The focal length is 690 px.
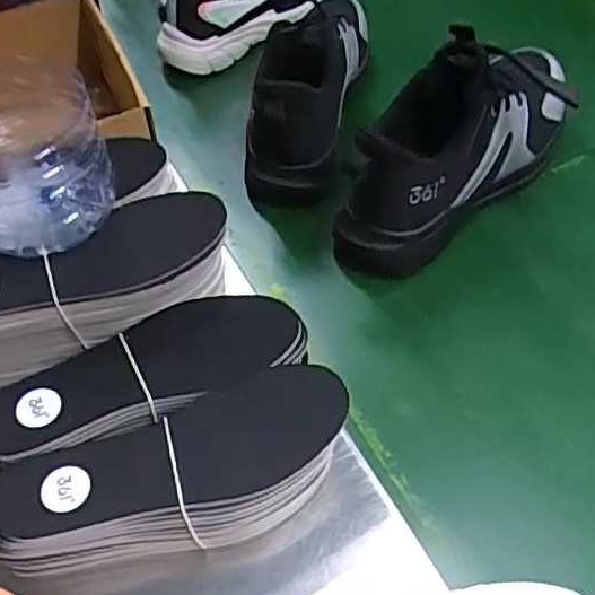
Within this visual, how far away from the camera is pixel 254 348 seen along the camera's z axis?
44.3 cm

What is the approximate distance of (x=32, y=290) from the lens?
438 millimetres

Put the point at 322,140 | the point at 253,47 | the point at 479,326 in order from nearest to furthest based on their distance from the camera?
the point at 479,326 < the point at 322,140 < the point at 253,47

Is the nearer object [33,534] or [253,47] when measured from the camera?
[33,534]

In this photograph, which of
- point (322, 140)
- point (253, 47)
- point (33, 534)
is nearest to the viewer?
point (33, 534)

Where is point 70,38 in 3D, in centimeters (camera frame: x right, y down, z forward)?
(-20.1, -22.9, 61.0)

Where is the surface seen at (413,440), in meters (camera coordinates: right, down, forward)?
(0.083, 0.103, 0.495)

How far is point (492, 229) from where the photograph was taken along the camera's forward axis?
0.594 m

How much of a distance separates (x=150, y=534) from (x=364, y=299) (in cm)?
26.6

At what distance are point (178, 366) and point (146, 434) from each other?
0.049 m

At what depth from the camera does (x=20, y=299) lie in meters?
0.434

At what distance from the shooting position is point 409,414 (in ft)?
1.663

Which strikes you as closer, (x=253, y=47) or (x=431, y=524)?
(x=431, y=524)

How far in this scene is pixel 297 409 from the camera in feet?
1.357

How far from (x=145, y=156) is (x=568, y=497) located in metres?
0.378

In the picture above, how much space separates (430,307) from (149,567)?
0.288 meters

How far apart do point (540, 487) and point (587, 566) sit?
54 millimetres

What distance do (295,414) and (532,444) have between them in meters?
0.178

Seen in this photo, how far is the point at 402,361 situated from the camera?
532mm

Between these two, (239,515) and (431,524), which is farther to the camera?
(431,524)

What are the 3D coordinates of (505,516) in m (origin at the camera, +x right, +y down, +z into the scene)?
(0.134, 0.141, 0.447)

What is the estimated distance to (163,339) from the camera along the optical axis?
1.498 feet

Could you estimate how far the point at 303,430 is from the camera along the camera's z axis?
1.315 ft
